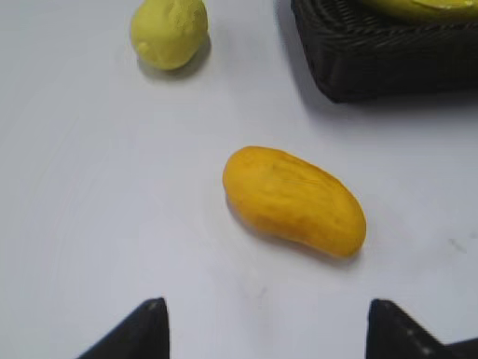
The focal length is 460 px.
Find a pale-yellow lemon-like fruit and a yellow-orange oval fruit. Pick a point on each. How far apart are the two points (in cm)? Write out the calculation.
Pale-yellow lemon-like fruit: at (170, 32), depth: about 39.4 cm
Yellow-orange oval fruit: at (294, 200), depth: about 32.8 cm
Gap in the image plane: about 17.8 cm
Depth gap = 39.4 - 32.8 = 6.6 cm
Distance = sqrt(gap in the image plane^2 + depth gap^2) = sqrt(17.8^2 + 6.6^2) = 19.0 cm
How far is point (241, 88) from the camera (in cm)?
43.6
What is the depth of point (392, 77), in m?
0.389
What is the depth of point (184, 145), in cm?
40.1
